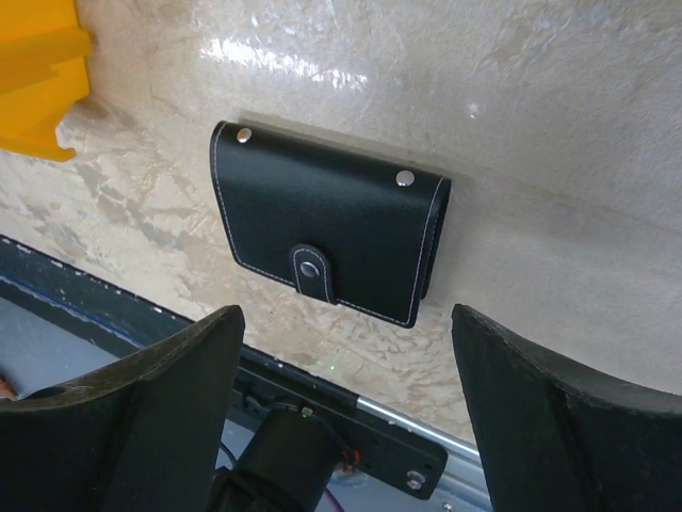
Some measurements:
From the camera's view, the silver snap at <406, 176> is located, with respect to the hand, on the right.
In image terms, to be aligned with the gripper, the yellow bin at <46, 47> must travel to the right.
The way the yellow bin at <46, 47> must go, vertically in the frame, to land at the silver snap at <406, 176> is down.
